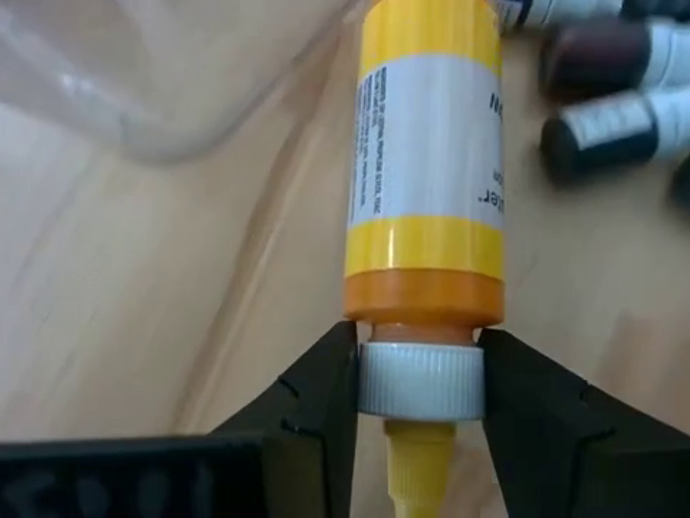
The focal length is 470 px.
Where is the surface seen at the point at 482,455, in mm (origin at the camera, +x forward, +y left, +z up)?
(119, -36, -52)

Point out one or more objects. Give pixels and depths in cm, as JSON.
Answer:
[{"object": "large yellow food coloring bottle", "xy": [429, 158], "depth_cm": 9.3}]

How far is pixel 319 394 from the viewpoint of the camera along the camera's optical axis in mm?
70

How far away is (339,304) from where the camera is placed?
128 millimetres

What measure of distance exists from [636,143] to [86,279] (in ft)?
0.49

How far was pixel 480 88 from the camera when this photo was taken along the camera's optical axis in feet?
0.32

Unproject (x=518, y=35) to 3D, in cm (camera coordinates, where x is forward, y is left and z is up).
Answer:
(13.1, -5.0, 6.5)

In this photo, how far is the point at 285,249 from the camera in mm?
131

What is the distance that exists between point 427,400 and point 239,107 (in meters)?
0.10

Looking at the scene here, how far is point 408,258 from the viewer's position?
0.09 metres

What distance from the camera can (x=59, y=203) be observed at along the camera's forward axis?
14.0cm

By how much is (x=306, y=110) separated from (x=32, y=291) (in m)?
0.09

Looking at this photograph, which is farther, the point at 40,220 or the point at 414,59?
the point at 40,220

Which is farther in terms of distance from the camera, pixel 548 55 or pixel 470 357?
pixel 548 55

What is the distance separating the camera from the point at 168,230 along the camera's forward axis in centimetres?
13.5

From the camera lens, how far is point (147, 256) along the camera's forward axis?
5.32 inches

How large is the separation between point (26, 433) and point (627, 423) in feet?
0.48

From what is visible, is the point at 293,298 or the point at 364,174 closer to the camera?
the point at 364,174
